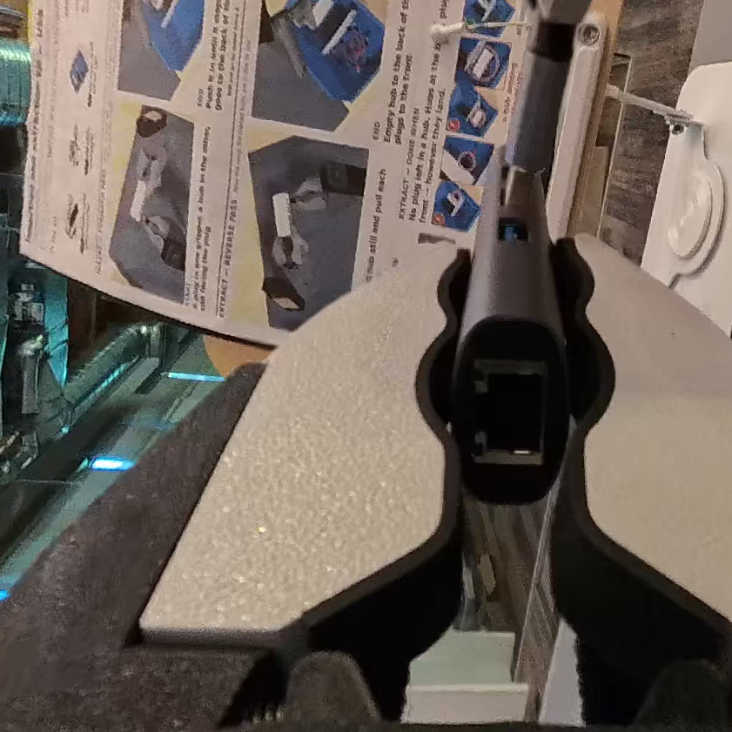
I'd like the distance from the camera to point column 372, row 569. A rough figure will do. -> 0.07 metres
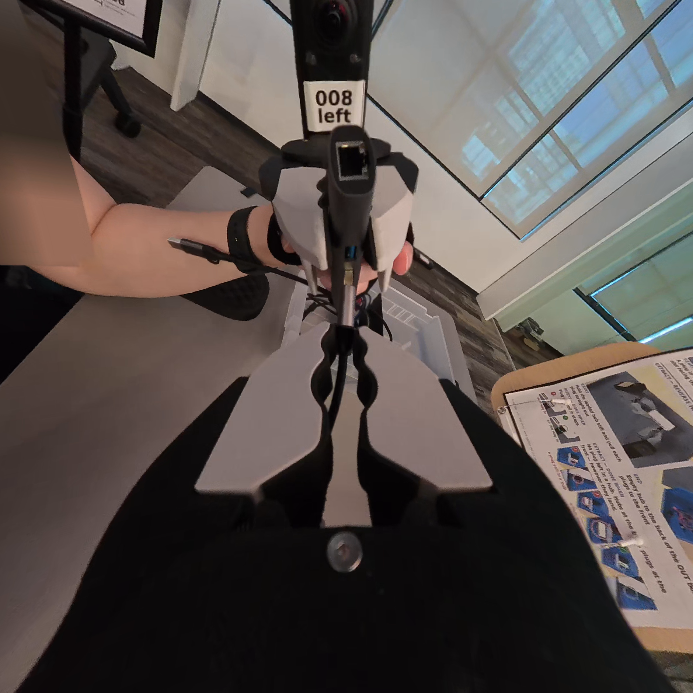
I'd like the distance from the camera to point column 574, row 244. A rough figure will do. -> 2.86 metres
